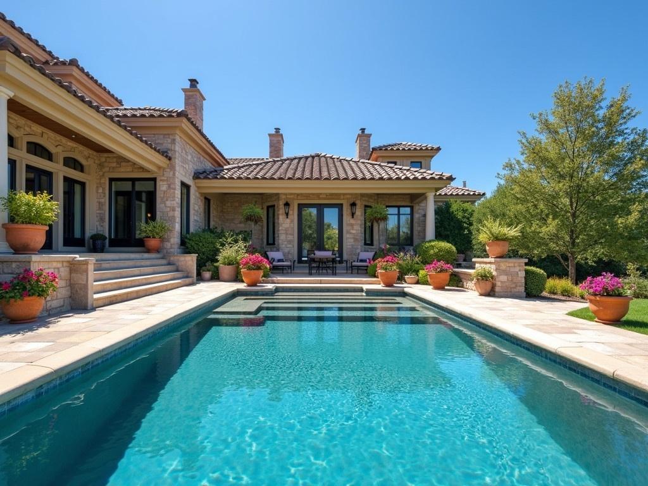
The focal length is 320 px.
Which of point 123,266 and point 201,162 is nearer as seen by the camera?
point 123,266

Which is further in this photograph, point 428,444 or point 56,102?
point 56,102

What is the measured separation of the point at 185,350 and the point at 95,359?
1090 millimetres

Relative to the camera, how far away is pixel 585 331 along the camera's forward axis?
14.3 feet

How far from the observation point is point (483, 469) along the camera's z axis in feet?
6.70

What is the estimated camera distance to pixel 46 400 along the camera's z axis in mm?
2639

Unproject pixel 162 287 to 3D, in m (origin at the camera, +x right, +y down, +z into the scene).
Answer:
(-4.05, 1.12, 8.12)

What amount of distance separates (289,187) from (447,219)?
739cm

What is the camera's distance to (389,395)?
9.87 ft

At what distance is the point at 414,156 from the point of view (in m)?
19.3

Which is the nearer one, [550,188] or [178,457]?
[178,457]

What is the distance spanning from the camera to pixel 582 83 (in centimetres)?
977

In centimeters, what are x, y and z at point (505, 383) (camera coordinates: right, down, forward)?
(184, 143, 329)

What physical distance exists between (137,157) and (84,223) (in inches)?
114

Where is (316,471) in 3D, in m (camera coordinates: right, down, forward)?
(-0.05, 1.42, 2.01)

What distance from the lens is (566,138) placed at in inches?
395

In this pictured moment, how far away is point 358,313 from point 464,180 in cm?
2554

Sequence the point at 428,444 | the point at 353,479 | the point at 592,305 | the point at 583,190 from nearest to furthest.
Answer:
1. the point at 353,479
2. the point at 428,444
3. the point at 592,305
4. the point at 583,190

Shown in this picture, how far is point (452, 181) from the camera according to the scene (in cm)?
1221

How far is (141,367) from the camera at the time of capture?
11.8 ft

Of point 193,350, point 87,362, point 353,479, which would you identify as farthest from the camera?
point 193,350

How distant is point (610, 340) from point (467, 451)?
303cm

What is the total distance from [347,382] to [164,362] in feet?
7.11
